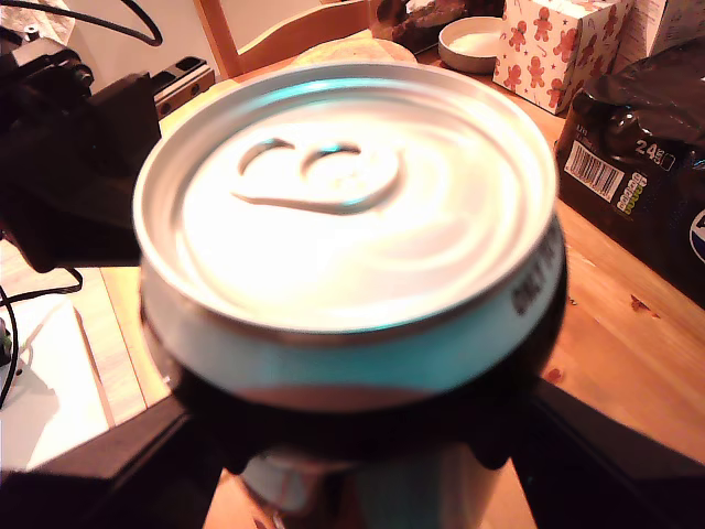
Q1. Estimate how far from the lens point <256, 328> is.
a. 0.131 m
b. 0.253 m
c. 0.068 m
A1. c

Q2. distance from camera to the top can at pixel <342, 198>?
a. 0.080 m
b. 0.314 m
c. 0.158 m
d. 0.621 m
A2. a

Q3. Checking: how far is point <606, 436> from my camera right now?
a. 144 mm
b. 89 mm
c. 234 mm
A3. b

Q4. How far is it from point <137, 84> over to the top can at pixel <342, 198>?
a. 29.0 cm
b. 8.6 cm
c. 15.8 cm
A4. c

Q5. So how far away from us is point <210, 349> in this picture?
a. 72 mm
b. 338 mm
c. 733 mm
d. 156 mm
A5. a

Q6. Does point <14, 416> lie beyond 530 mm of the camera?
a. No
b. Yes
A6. a

